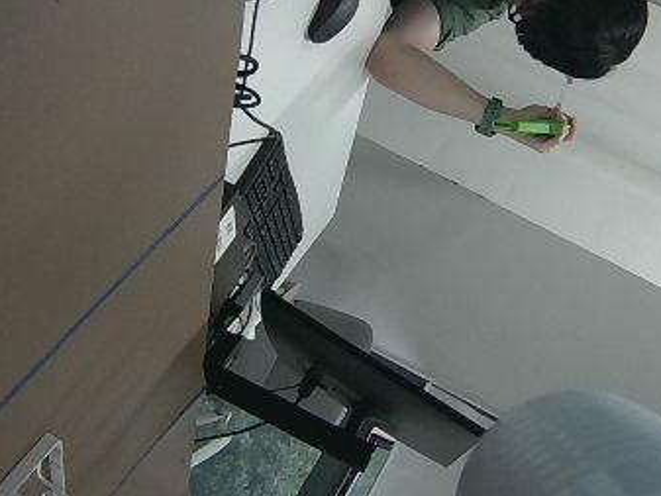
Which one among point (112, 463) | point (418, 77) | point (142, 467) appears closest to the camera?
point (112, 463)

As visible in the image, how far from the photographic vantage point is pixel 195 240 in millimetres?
904

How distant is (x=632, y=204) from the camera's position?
8.311 ft

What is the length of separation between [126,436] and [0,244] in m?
0.481

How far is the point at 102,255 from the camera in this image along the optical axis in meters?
0.731

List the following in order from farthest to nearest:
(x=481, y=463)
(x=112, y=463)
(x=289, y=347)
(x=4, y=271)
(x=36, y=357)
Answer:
(x=289, y=347) → (x=112, y=463) → (x=36, y=357) → (x=4, y=271) → (x=481, y=463)

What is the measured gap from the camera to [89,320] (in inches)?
30.36

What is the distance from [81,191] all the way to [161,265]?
8.54 inches

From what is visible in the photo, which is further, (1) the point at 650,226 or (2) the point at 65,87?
(1) the point at 650,226

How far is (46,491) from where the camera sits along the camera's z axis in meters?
0.851

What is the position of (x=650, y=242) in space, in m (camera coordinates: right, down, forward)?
(0.881, -0.015, 2.461)

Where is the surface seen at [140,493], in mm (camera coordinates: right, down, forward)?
(-238, 308, 1197)

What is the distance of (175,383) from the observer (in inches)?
43.00

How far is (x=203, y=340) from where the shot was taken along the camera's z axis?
1103mm

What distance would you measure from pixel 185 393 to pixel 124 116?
0.566 m

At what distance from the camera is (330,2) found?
3.937 feet

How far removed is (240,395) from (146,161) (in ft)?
2.225

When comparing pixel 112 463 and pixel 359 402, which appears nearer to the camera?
pixel 112 463

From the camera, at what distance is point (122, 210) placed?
0.722 m

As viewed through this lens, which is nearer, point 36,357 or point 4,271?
point 4,271

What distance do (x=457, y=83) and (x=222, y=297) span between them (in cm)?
62.8

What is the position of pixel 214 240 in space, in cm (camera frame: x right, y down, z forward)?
(-11.9, -0.9, 96.1)

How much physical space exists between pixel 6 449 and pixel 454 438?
1.888 ft
